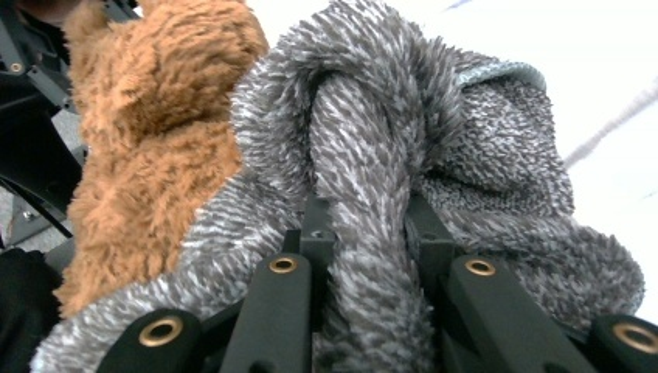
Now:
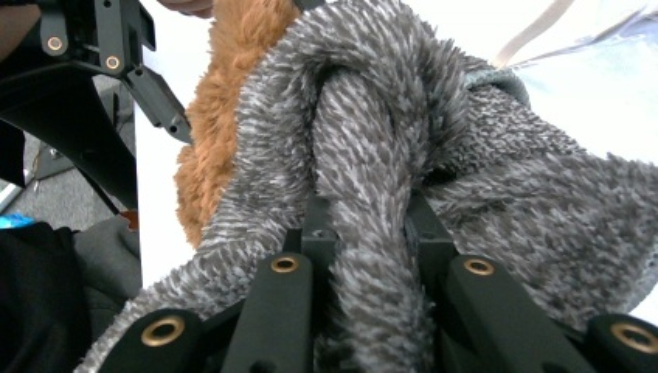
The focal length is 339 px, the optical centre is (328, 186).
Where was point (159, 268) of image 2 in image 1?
hidden
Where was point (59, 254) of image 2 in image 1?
[29, 261]
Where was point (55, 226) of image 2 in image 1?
hidden
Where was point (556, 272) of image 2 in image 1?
moved
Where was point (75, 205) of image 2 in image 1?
hidden
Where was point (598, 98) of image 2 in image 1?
hidden
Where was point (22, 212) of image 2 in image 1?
out of view
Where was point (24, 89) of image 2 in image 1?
out of view
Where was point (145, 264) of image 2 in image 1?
hidden
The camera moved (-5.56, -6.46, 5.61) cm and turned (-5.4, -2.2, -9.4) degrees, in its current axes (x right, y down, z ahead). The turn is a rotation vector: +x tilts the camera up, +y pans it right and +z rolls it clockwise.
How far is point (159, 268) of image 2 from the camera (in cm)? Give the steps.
In image 1: hidden, so can't triangulate
Depth ≈ 23.2 cm
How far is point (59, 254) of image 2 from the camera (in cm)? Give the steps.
In image 1: (29, 261)
Lens distortion: small
With the camera's turn undone = (29, 261) rotated by (5.4, 2.2, 9.4) degrees = (49, 180)
Shift in y = 180 - 254 = -74 px
Pixels from centre = 180 - 186 = -6 px
Depth = (focal length × move down - pixels from centre × move ahead) / shift = (339 × (-6.46) - (-6) × 5.61) / (-74) = (-2189.94 - (-33.66)) / (-74) = -2156.28 / (-74) = 29.1 cm
